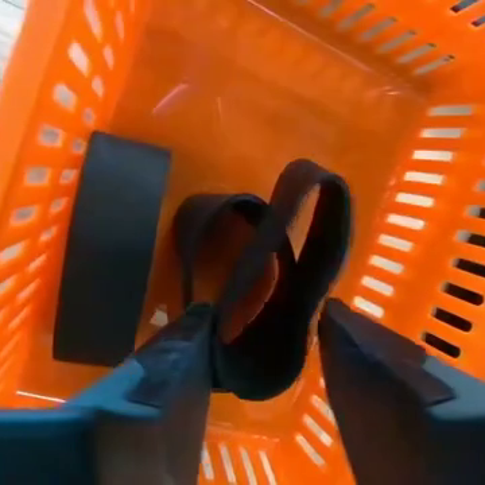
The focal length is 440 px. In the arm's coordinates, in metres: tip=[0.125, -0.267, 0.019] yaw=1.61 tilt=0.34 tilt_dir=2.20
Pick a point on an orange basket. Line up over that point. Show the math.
Orange basket: pixel (437, 175)
Going straight down, the gripper lands at: (270, 315)
Offset right in the picture ≈ 0.055 m
Offset up in the picture ≈ 0.035 m
Picture right, in the arm's axes = (cos(yaw), sin(yaw)) = (cos(1.61), sin(1.61)) = (-0.039, 0.999)
Picture up, in the arm's axes = (-sin(yaw), cos(yaw)) = (-0.999, -0.039)
Move = offset right × picture right + offset up × picture up = 0.055 × (-0.039, 0.999) + 0.035 × (-0.999, -0.039) = (-0.037, 0.054) m
Target = tip + move = (0.125, -0.267) + (-0.037, 0.054) = (0.088, -0.213) m
Distance to move = √((-0.037)² + 0.054²) = 0.065 m
Lined up already (within 0.02 m)? 0.065 ≥ 0.02, so no
